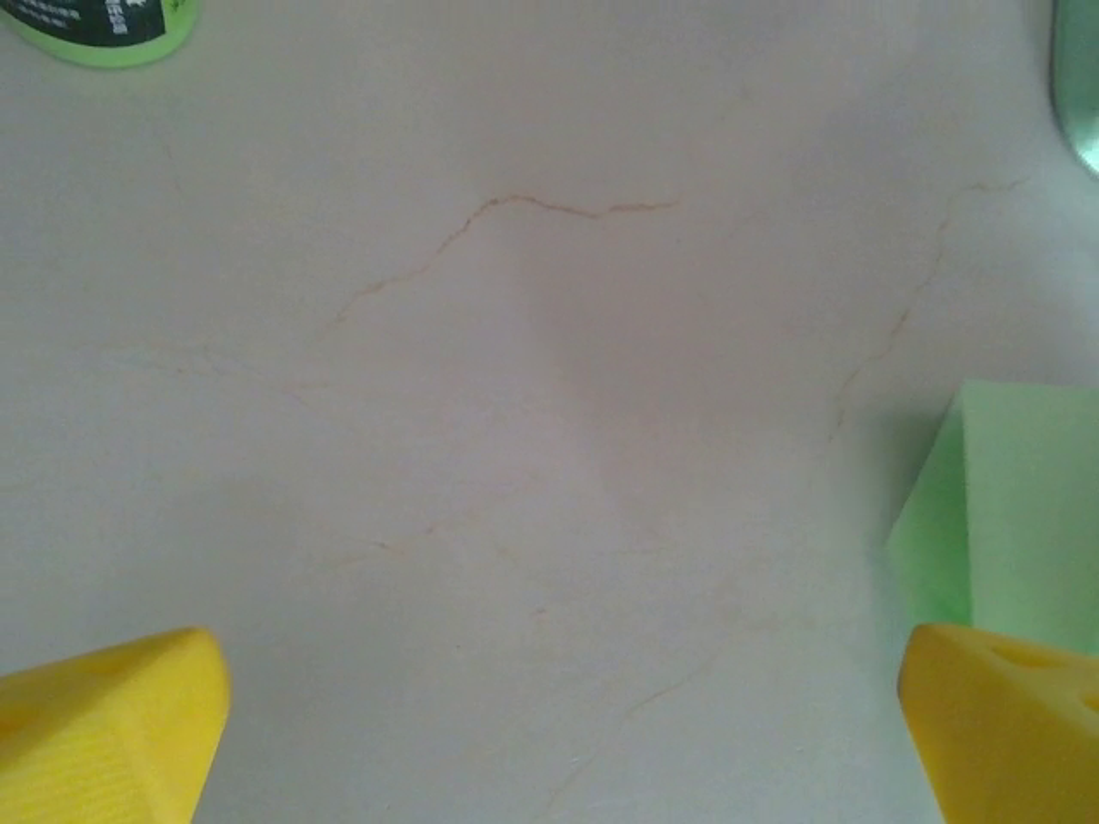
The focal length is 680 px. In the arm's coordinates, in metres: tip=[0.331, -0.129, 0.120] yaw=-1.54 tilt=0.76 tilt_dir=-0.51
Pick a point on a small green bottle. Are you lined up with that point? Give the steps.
Small green bottle: pixel (93, 33)
Where the gripper would land if lowered vertically: (395, 601)
Gap right in the picture ≈ -0.080 m
Gap up in the picture ≈ 0.138 m
Picture right, in the arm's axes = (cos(yaw), sin(yaw)) = (cos(-1.54), sin(-1.54)) = (0.031, -1.000)
Picture up, in the arm's axes = (-sin(yaw), cos(yaw)) = (1.000, 0.031)
Move = gap right · picture right + gap up · picture up = -0.080 · (0.031, -1.000) + 0.138 · (1.000, 0.031) = (0.136, 0.084) m
Goal = tip + move = (0.331, -0.129) + (0.136, 0.084) = (0.467, -0.045) m
Length of the move = √(0.136² + 0.084²) = 0.160 m
Lined up (within 0.02 m)? 0.160 ≥ 0.02, so no
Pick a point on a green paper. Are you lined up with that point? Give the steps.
Green paper: pixel (993, 541)
Where the gripper would land if lowered vertically: (395, 601)
Gap right in the picture ≈ 0.190 m
Gap up in the picture ≈ 0.013 m
Picture right, in the arm's axes = (cos(yaw), sin(yaw)) = (cos(-1.54), sin(-1.54)) = (0.031, -1.000)
Picture up, in the arm's axes = (-sin(yaw), cos(yaw)) = (1.000, 0.031)
Move = gap right · picture right + gap up · picture up = 0.190 · (0.031, -1.000) + 0.013 · (1.000, 0.031) = (0.019, -0.190) m
Goal = tip + move = (0.331, -0.129) + (0.019, -0.190) = (0.350, -0.319) m
Length of the move = √(0.019² + (-0.190)²) = 0.191 m
Lined up (within 0.02 m)? 0.191 ≥ 0.02, so no
